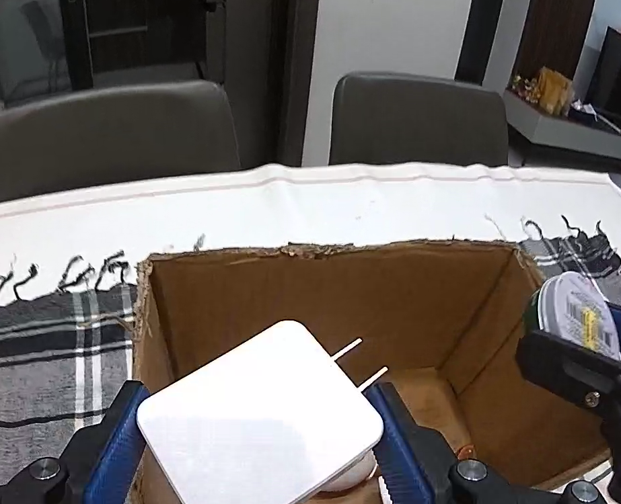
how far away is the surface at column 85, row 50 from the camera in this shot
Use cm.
107.7cm.
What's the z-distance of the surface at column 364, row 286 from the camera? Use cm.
24.3cm.
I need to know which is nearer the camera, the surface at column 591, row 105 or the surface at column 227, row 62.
The surface at column 227, row 62.
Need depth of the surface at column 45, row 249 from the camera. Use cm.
39.3cm.
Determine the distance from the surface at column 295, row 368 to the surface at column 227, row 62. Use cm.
153.1cm.
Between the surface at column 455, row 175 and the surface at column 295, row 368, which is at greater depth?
The surface at column 455, row 175.
